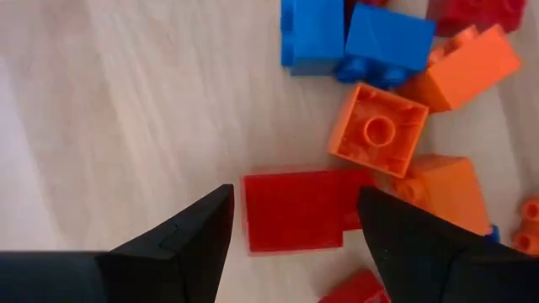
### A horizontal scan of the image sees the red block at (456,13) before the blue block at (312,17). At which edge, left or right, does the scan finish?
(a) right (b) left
(b)

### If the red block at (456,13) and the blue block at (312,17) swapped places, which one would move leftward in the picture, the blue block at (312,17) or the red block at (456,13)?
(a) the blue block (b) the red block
(b)

